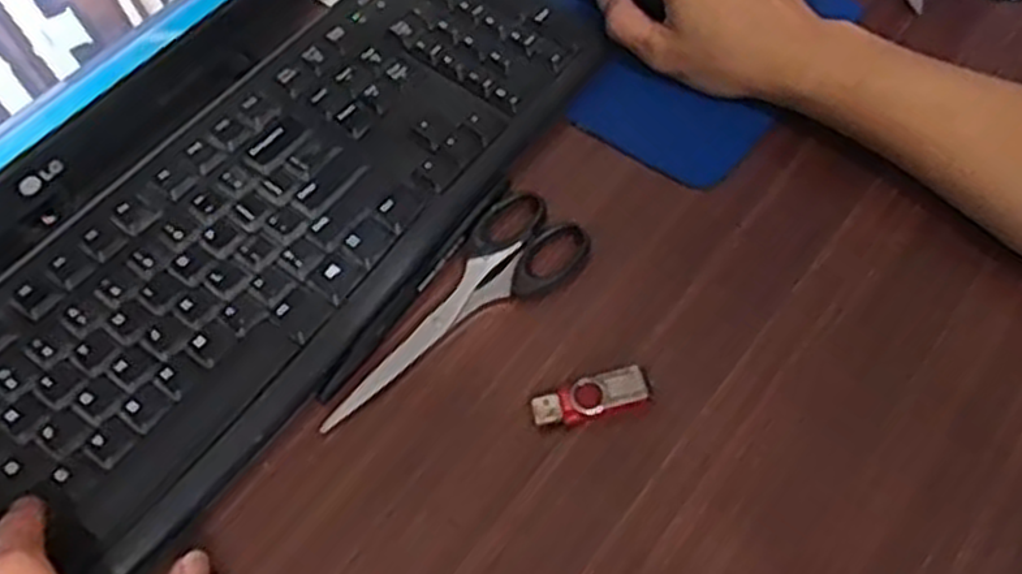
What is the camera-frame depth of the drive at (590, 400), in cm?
43.8
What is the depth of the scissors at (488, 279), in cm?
46.8
